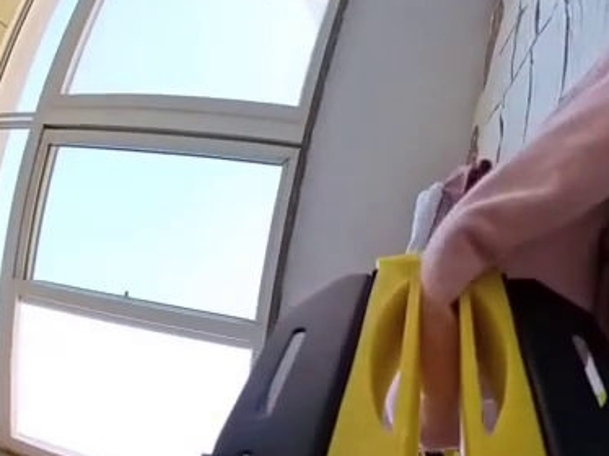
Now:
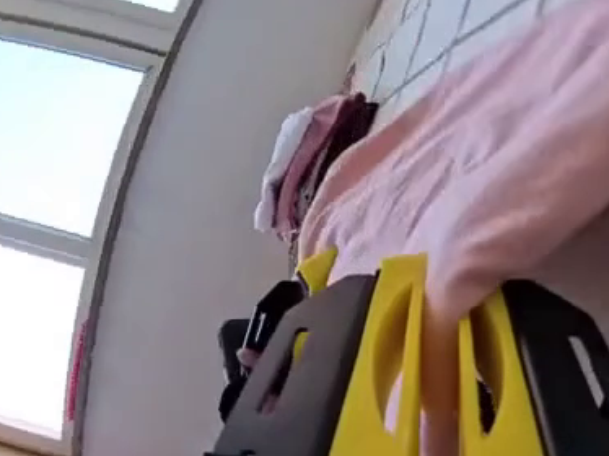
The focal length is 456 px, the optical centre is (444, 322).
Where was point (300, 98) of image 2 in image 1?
[431, 173]
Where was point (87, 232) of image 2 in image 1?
[252, 316]
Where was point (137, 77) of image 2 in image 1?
[277, 171]
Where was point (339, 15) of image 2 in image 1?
[454, 82]
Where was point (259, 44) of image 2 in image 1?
[385, 124]
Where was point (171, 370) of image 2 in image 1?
hidden
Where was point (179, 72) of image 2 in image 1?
[315, 161]
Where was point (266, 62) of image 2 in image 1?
[394, 140]
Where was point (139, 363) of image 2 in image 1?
hidden
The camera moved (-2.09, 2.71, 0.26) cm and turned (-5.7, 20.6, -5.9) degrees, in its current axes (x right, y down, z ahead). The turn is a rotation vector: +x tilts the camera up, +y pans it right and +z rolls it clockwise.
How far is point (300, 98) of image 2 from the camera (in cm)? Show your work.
Match in image 1: (431, 173)
Lens distortion: too large to triangulate
Estimated depth ≈ 111.6 cm
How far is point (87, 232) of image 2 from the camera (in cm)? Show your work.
Match in image 1: (252, 316)
Lens distortion: too large to triangulate
Estimated depth ≈ 110.8 cm
